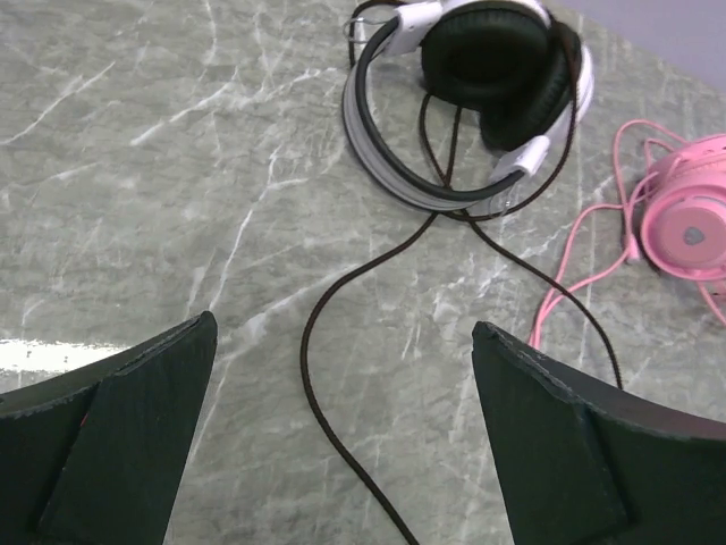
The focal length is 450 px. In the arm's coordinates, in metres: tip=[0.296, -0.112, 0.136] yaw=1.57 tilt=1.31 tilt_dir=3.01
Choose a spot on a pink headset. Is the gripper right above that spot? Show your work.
Pink headset: pixel (682, 190)
Spot straight below the gripper: (253, 380)
Gap right in the image ≈ 0.366 m
Gap up in the image ≈ 0.198 m
Image right, in the arm's axes = (cos(yaw), sin(yaw)) = (cos(1.57), sin(1.57)) = (0.001, 1.000)
Image up, in the arm's axes = (-sin(yaw), cos(yaw)) = (-1.000, 0.001)
Move = gap right × image right + gap up × image up = 0.366 × (0.001, 1.000) + 0.198 × (-1.000, 0.001) = (-0.198, 0.366) m
New position = tip + move = (0.296, -0.112) + (-0.198, 0.366) = (0.098, 0.254) m
Length of the move = √((-0.198)² + 0.366²) = 0.416 m
Lined up (within 0.02 m)? 0.416 ≥ 0.02, so no
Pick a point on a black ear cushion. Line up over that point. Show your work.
Black ear cushion: pixel (484, 50)
Spot straight below the gripper: (253, 380)
Gap right in the image ≈ 0.127 m
Gap up in the image ≈ 0.243 m
Image right, in the arm's axes = (cos(yaw), sin(yaw)) = (cos(1.57), sin(1.57)) = (0.001, 1.000)
Image up, in the arm's axes = (-sin(yaw), cos(yaw)) = (-1.000, 0.001)
Move = gap right × image right + gap up × image up = 0.127 × (0.001, 1.000) + 0.243 × (-1.000, 0.001) = (-0.243, 0.127) m
New position = tip + move = (0.296, -0.112) + (-0.243, 0.127) = (0.053, 0.015) m
Length of the move = √((-0.243)² + 0.127²) = 0.274 m
Lined up before moving (within 0.02 m)? 0.274 ≥ 0.02, so no
